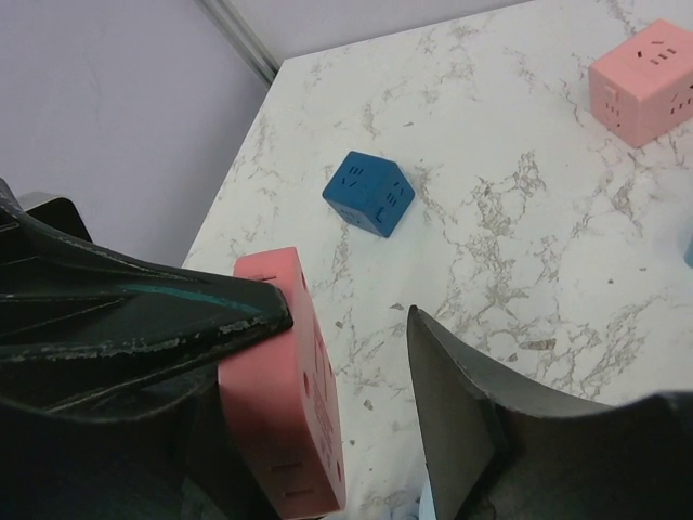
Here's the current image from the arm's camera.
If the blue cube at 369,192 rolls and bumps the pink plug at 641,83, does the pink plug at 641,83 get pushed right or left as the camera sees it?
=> right
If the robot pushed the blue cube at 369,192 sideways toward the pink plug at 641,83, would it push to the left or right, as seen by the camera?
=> right
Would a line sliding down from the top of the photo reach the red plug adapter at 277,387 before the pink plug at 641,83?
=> no
